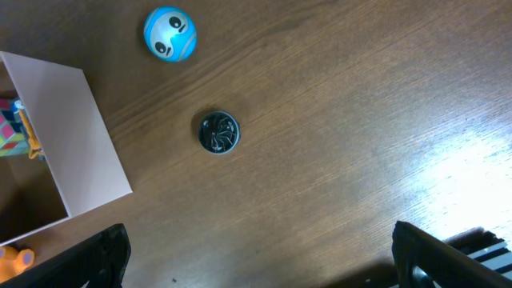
1. After a horizontal flip of the picture, would the blue ball sit further to the right or left than the pastel puzzle cube at (13, 139)?
Left.
2. If a crop box centered on the pastel puzzle cube at (13, 139) were slid until it was centered on the blue ball, would it slide right or left?
Right.
